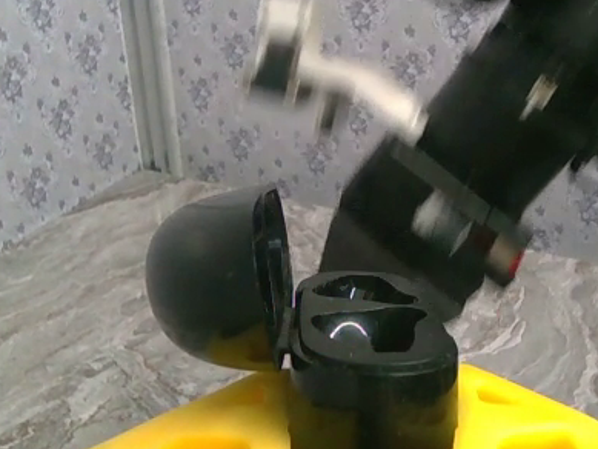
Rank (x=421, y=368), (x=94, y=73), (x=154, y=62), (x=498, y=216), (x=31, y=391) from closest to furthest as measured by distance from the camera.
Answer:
(x=421, y=368) → (x=498, y=216) → (x=31, y=391) → (x=94, y=73) → (x=154, y=62)

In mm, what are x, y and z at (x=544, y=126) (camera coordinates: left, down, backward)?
(-85, -34, -200)

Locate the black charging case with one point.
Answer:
(368, 342)

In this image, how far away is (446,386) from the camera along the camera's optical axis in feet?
0.219

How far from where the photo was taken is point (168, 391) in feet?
1.601

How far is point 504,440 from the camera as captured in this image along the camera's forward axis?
0.219 feet

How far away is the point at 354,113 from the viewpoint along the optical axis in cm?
74.5

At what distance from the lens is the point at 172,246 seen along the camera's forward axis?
74 millimetres

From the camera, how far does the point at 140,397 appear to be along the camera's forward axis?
0.484 meters

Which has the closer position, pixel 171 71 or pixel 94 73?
pixel 94 73

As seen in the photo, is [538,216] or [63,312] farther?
[538,216]

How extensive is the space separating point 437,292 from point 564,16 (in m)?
0.105

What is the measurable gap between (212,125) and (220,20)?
15.0 centimetres

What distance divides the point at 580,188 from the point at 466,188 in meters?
0.539

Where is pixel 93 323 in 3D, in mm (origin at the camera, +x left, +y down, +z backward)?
(182, 87, -563)

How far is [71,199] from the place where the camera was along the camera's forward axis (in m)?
0.784

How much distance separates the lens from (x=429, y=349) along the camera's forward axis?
0.068 meters

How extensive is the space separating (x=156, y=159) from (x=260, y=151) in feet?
0.538
